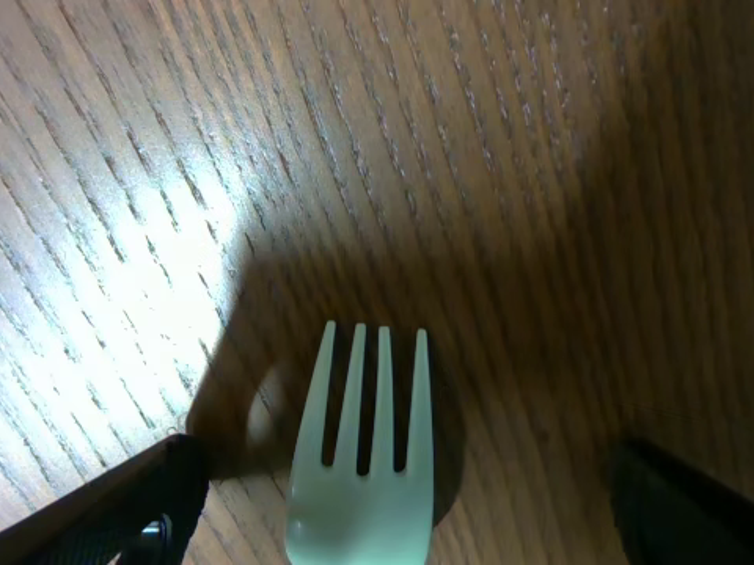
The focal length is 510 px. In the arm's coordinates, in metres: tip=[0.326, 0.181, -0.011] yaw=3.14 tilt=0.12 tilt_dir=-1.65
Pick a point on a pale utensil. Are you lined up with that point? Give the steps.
Pale utensil: pixel (358, 517)
Going straight down, the gripper lands at: (397, 463)
Error right in the picture ≈ -0.007 m
Error up in the picture ≈ -0.004 m
Picture right, in the arm's axes = (cos(yaw), sin(yaw)) = (cos(3.14), sin(3.14)) = (-1.000, 0.002)
Picture up, in the arm's axes = (-sin(yaw), cos(yaw)) = (-0.002, -1.000)
Move = error right × picture right + error up × picture up = -0.007 × (-1.000, 0.002) + (-0.004) × (-0.002, -1.000) = (0.007, 0.004) m
New position = tip + move = (0.326, 0.181) + (0.007, 0.004) = (0.333, 0.185) m
Distance to move = √(0.007² + 0.004²) = 0.008 m
Lined up (within 0.02 m)? 0.008 < 0.02, so yes
